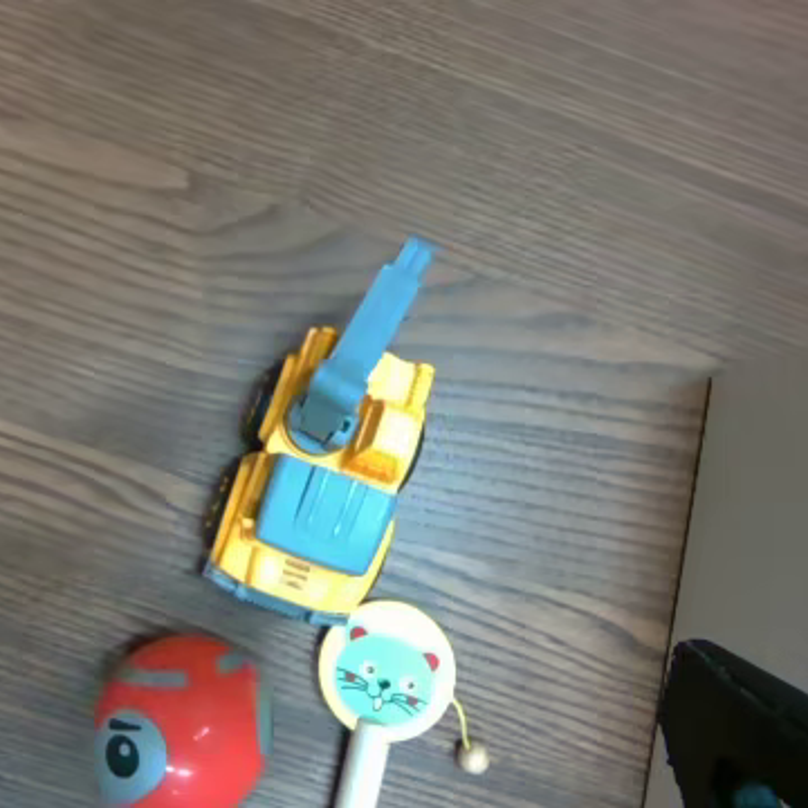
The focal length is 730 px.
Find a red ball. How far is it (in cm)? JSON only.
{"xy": [182, 710], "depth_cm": 22.0}
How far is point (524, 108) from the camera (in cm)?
33.9
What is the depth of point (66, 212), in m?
0.298
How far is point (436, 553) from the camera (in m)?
0.297
